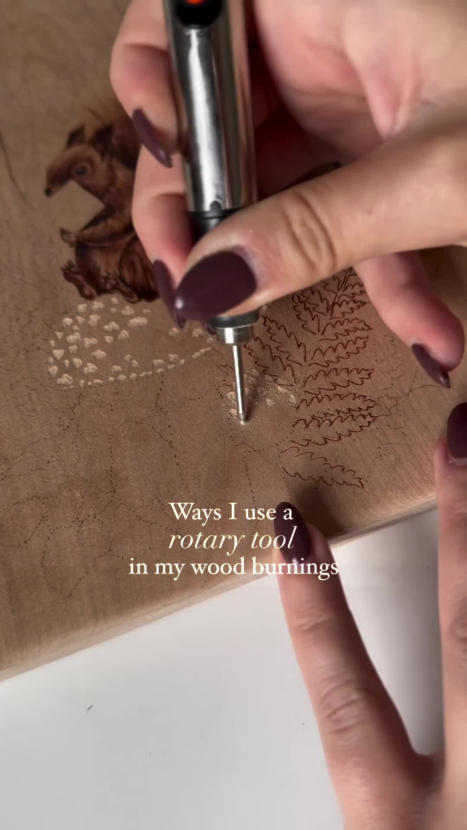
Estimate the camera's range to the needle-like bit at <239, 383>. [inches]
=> 8.5 in from the camera.
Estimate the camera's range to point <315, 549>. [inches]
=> 8.6 in from the camera.
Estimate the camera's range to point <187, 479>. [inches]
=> 8.7 in from the camera.
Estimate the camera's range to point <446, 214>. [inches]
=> 7.1 in from the camera.
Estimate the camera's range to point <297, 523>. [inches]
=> 8.5 in from the camera.
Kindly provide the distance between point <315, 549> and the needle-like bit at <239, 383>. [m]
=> My estimate is 0.044 m.
